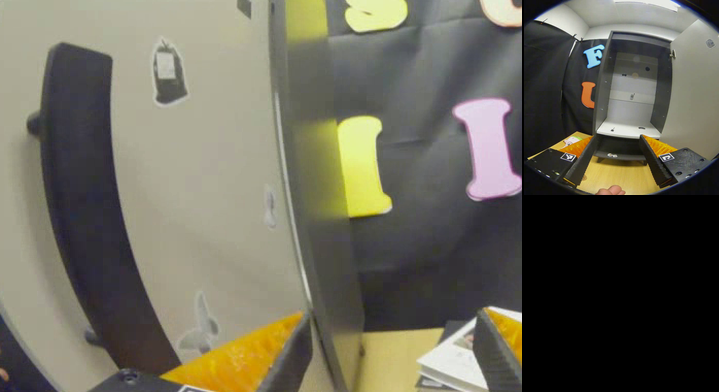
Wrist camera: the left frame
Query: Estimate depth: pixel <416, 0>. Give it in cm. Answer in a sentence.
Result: Pixel <416, 0> appears at a camera distance of 73.9 centimetres.
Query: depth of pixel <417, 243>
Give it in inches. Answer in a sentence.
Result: From the lens, pixel <417, 243> is about 28.6 inches away.
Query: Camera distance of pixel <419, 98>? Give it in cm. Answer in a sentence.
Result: Pixel <419, 98> has a depth from the camera of 75.3 centimetres.
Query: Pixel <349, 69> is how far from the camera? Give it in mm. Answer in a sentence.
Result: The estimated depth of pixel <349, 69> from the camera is 844 millimetres.
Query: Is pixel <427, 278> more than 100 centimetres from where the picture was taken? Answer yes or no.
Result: No.
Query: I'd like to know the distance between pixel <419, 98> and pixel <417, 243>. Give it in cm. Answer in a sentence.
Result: From pixel <419, 98> to pixel <417, 243> it is 43.3 centimetres.
